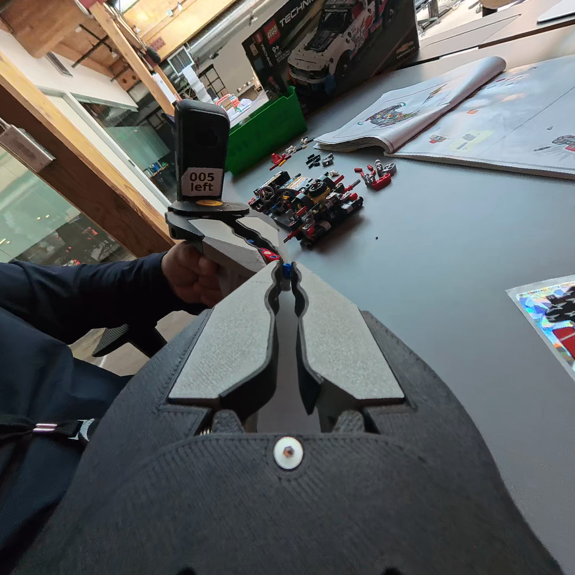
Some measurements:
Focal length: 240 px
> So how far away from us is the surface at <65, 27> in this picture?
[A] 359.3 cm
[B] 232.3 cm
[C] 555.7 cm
A
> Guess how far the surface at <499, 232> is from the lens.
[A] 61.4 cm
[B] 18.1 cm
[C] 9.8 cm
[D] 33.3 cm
B
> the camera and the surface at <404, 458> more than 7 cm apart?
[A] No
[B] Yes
A
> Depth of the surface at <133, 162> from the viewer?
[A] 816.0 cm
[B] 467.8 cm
B
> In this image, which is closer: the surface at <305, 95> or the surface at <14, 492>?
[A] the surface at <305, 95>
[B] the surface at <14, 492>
B
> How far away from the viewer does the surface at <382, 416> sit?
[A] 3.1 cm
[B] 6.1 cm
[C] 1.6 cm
B
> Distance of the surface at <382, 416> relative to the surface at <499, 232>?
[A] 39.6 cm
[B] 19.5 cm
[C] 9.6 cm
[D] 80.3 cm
B
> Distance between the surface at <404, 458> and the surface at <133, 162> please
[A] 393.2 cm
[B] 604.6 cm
B
